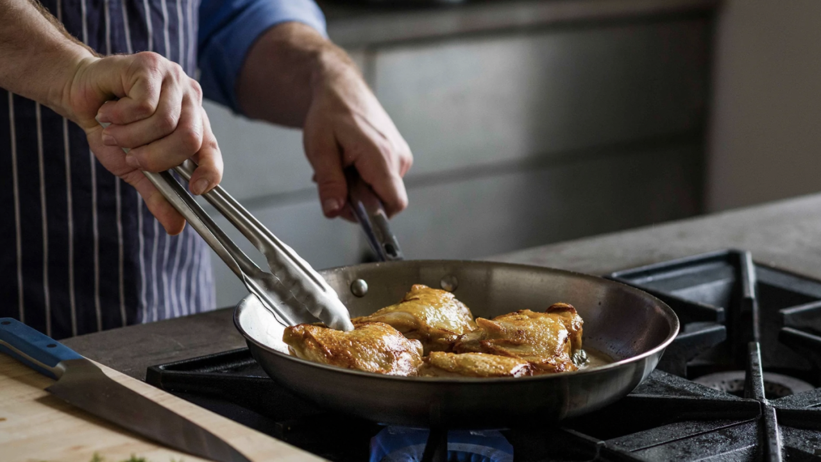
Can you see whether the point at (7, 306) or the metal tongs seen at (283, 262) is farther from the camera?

point at (7, 306)

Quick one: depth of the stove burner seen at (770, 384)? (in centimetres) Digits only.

108.1

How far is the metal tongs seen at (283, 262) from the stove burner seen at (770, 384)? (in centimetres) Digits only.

40.4

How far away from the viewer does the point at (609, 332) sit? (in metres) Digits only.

0.988

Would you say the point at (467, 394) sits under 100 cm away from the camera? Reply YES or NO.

YES

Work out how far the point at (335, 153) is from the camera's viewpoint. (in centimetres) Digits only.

121.8

